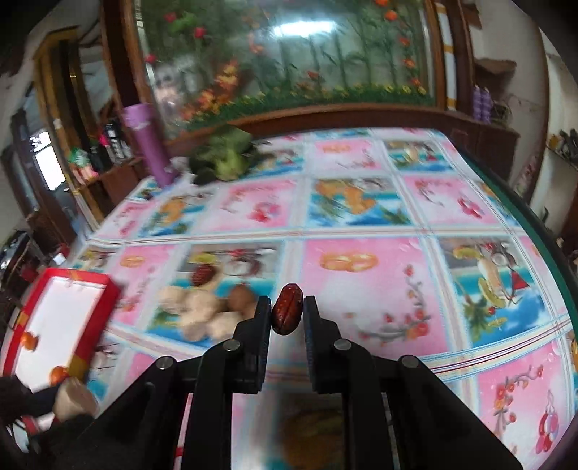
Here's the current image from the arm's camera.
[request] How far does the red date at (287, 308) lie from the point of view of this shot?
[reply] About 114 mm.
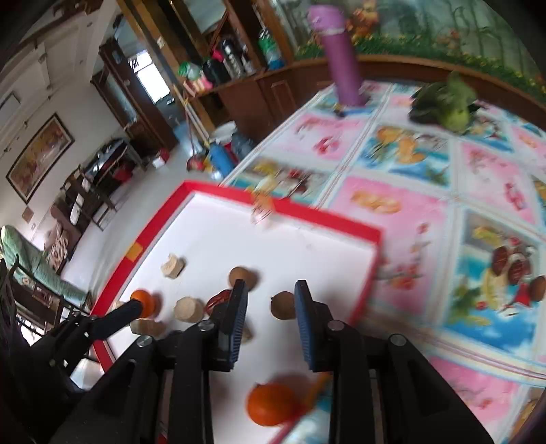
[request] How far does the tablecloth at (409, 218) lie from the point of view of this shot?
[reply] About 174 mm.
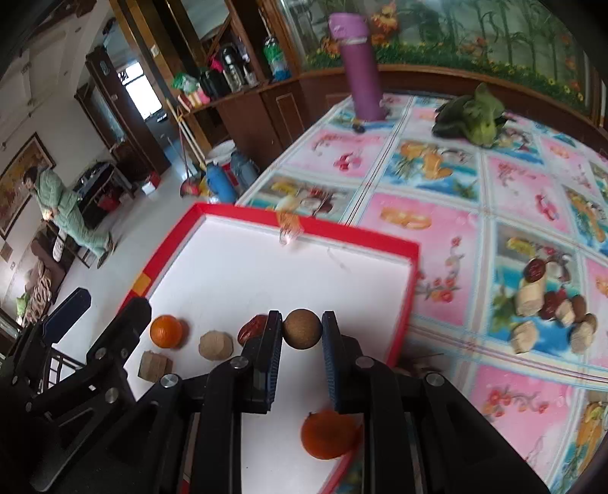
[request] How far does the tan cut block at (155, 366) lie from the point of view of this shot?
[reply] About 162 mm.
